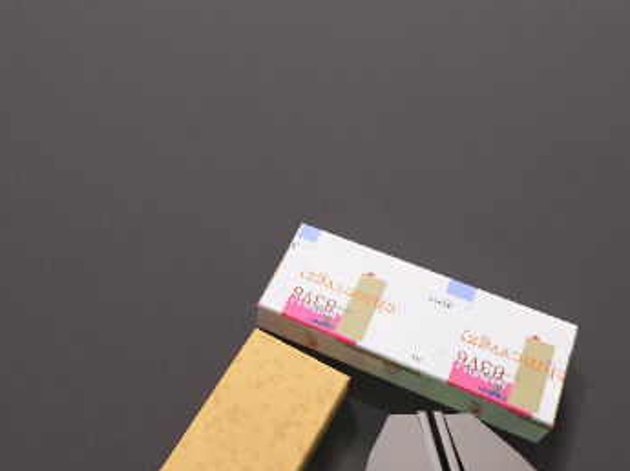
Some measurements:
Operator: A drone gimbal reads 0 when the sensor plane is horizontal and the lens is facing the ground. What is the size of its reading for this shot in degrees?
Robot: 36 deg.
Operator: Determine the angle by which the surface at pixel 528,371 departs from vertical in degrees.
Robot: 90 deg.
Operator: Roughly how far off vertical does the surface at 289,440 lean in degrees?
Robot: 90 deg.
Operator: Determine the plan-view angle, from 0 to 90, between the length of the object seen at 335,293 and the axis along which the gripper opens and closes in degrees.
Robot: 26 deg.
